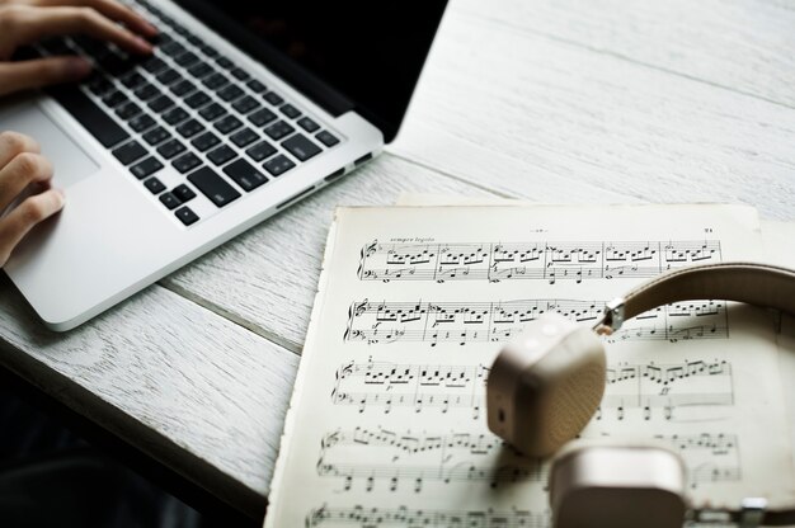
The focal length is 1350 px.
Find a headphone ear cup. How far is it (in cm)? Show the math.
Pixel: (546, 385)
Endpoints: (513, 446), (578, 325)
Size in the image = √((578 - 513)² + (446 - 325)²) = 137 px
True size ≈ 5.9 cm
Distance from the camera = focal length × true size / size in the image = 1350 × 5.9 / 137 = 58.1 cm
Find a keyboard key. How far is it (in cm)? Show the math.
Pixel: (213, 187)
Endpoints: (192, 173), (234, 199)
Size in the image = √((234 - 192)² + (199 - 173)²) = 49 px
True size ≈ 2.7 cm
Distance from the camera = focal length × true size / size in the image = 1350 × 2.7 / 49 = 74.4 cm
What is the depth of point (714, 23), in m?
0.835
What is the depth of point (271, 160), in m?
0.757
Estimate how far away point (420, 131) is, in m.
0.792
